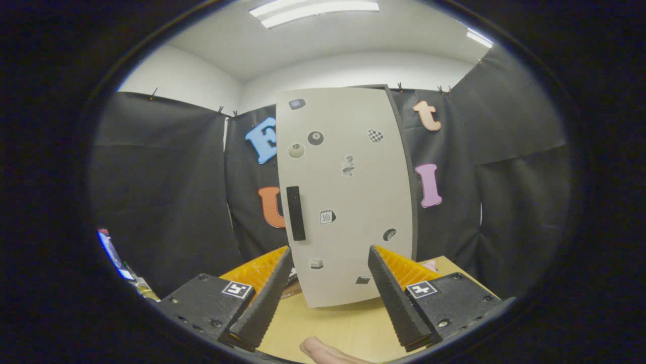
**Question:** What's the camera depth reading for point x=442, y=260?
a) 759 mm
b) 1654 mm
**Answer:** a)

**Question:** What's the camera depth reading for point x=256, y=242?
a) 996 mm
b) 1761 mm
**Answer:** a)

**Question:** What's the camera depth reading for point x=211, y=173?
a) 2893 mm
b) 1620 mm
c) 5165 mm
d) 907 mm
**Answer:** d)

